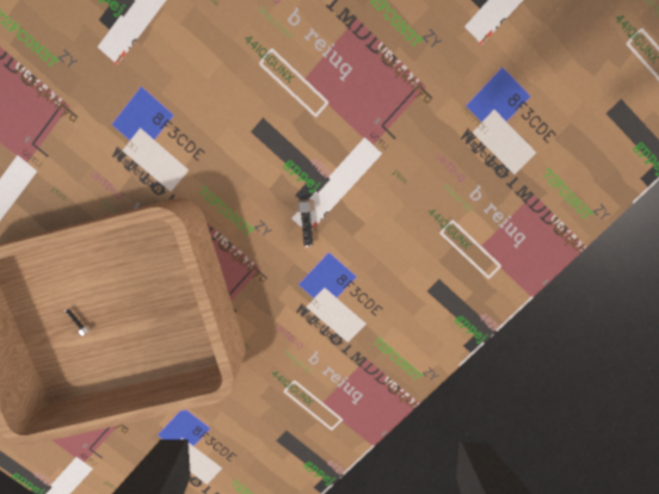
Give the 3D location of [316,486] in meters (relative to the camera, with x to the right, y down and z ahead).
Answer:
(-0.011, 0.209, 0.396)

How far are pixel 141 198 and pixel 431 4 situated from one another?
0.818 ft

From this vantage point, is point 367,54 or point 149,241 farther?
point 149,241

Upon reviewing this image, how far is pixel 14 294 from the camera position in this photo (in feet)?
1.147

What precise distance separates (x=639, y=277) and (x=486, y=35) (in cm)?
112.4

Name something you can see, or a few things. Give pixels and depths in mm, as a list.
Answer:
- tray (122, 309): 354 mm
- bolt (306, 220): 333 mm

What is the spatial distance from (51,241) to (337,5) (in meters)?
0.249

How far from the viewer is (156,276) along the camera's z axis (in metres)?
0.348

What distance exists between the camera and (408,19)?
1.026 ft

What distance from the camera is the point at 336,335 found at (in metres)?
0.365

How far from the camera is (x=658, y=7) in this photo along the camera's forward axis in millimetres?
314

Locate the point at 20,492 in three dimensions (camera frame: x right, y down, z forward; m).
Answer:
(-0.898, 0.714, 1.299)

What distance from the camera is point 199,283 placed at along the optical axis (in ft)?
0.991

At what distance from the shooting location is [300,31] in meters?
0.313

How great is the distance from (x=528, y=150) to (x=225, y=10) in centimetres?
23.7

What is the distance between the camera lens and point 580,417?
4.160 ft
